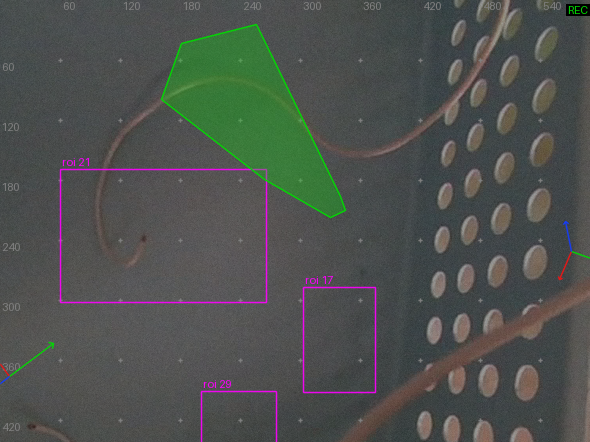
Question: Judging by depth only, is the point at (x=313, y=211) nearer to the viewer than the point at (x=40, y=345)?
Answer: no

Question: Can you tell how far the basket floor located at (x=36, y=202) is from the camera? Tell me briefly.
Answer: Somewhere near 19.8 cm.

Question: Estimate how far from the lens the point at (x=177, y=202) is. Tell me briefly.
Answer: I'd say 20.9 cm.

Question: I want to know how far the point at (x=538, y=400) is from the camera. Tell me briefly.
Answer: Depth: 14.6 cm.

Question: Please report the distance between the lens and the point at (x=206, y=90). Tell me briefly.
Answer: Its depth is about 21.9 cm.

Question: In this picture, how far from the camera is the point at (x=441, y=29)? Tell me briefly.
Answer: Around 23.0 cm.

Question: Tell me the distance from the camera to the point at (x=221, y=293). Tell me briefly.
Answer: Its depth is about 20.5 cm.

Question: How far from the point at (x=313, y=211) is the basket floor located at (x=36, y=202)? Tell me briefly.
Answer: Best guess: 9.4 cm.

